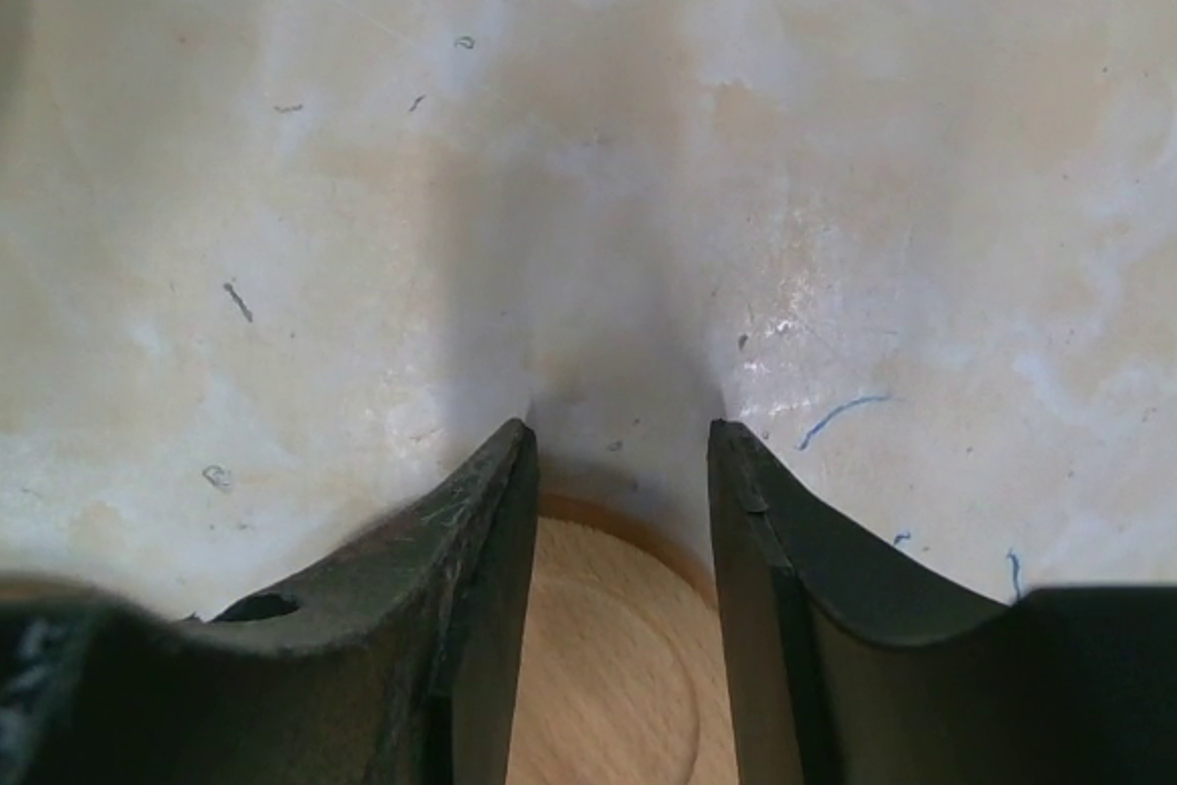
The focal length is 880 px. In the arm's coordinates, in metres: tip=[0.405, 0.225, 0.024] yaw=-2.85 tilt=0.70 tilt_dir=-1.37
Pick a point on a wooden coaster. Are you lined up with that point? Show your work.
Wooden coaster: at (623, 729)
Spot straight below the gripper: (627, 429)
Gap right in the picture ≈ 0.000 m
Gap up in the picture ≈ -0.056 m
Picture right, in the arm's axes = (cos(yaw), sin(yaw)) = (cos(-2.85), sin(-2.85)) = (-0.958, -0.287)
Picture up, in the arm's axes = (-sin(yaw), cos(yaw)) = (0.287, -0.958)
Move = gap right × picture right + gap up × picture up = 0.000 × (-0.958, -0.287) + (-0.056) × (0.287, -0.958) = (-0.016, 0.054) m
Target = tip + move = (0.405, 0.225) + (-0.016, 0.054) = (0.389, 0.279) m
Distance to move = √((-0.016)² + 0.054²) = 0.056 m
Lined up (within 0.02 m)? 0.056 ≥ 0.02, so no
